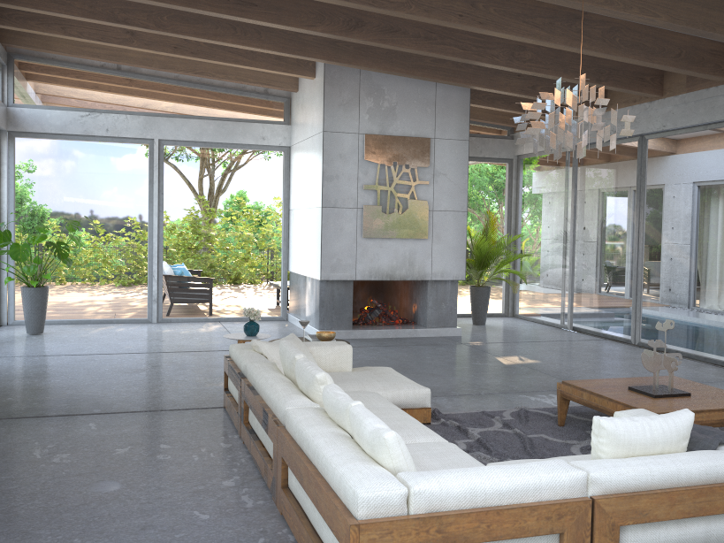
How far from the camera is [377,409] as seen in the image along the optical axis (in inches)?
193

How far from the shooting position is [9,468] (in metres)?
4.70

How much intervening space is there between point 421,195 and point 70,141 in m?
5.02

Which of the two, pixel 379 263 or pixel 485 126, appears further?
pixel 485 126

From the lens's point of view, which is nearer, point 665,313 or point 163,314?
point 665,313

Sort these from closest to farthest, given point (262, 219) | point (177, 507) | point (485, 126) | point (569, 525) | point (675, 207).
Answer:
point (569, 525) < point (177, 507) < point (675, 207) < point (262, 219) < point (485, 126)

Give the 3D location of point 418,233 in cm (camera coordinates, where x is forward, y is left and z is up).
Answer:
(1046, -76, 52)

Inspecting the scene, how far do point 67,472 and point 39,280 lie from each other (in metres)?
6.17

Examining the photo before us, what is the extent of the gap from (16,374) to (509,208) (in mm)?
8309

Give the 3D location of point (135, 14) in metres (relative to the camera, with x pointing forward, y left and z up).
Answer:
(8.76, 2.50, 2.84)

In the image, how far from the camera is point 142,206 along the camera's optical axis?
11.5 m

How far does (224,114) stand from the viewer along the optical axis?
38.7 feet

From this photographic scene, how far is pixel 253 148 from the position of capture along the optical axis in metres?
11.9

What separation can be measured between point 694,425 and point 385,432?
164cm

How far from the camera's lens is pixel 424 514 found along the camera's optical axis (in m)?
2.85

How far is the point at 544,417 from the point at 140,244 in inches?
290

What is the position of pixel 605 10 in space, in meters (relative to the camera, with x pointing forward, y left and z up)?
(6.48, -2.05, 2.19)

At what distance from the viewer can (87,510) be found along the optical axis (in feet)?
13.2

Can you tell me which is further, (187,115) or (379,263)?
(187,115)

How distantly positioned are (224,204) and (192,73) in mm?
1962

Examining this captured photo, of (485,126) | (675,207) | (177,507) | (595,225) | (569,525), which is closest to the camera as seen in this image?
(569,525)

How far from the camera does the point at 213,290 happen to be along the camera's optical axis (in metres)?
11.9

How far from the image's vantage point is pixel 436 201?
1054cm
